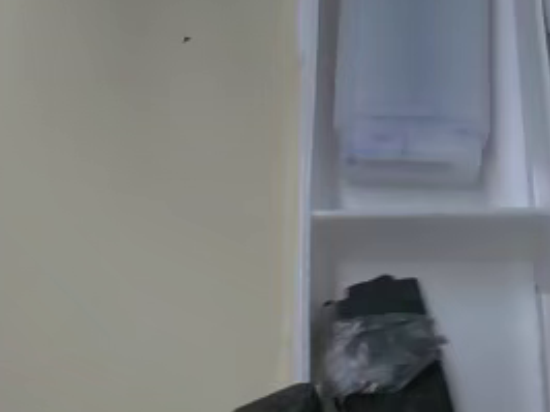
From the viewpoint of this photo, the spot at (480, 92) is 137mm away.
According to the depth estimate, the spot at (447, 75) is 137mm from the camera.
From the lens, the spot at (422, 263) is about 134mm away.
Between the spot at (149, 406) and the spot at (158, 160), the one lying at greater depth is the spot at (158, 160).
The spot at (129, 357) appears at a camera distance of 133mm.
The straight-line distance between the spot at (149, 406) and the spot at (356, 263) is 40mm.
